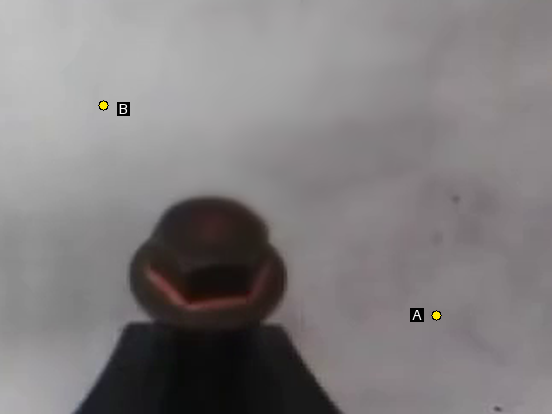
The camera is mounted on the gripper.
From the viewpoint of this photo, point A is 15.1 centimeters away.
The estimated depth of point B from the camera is 13.3 centimeters.
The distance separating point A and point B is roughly 6.8 centimeters.
